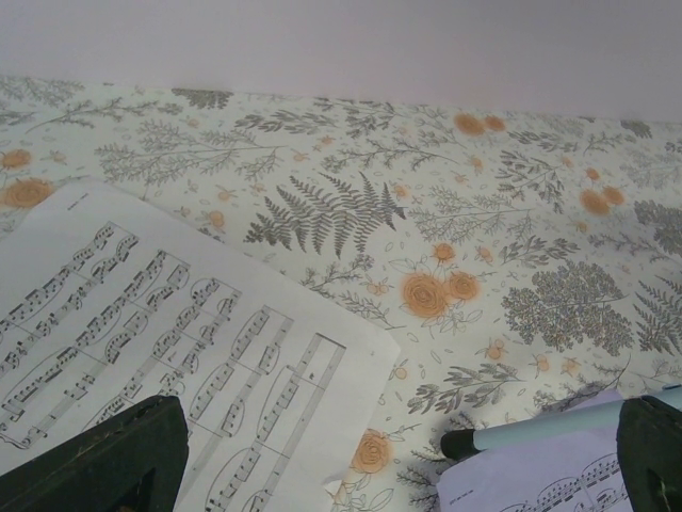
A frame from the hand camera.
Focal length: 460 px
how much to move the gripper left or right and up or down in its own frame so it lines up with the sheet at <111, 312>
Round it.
21cm left, 10cm down

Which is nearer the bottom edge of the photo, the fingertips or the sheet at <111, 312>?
the fingertips

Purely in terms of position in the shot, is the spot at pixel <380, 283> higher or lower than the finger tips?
higher

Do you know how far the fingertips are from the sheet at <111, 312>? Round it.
about 31cm

